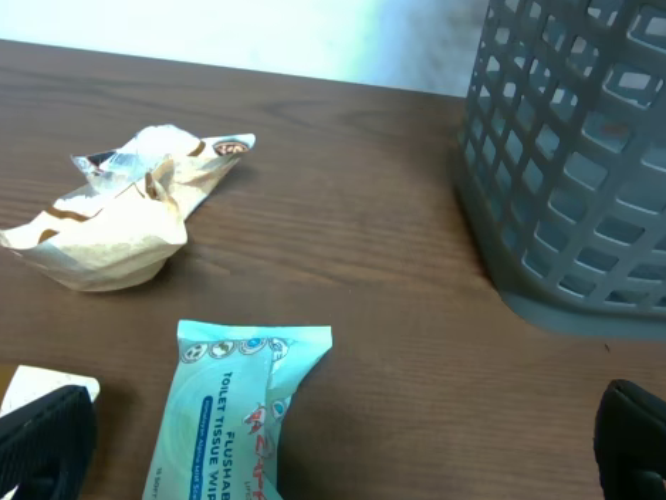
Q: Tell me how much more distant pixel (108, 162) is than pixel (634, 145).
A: 11.1cm
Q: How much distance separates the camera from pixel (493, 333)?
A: 30.8cm
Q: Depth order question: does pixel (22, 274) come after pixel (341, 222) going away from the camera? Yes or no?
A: no
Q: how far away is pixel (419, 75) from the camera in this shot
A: 58.1cm
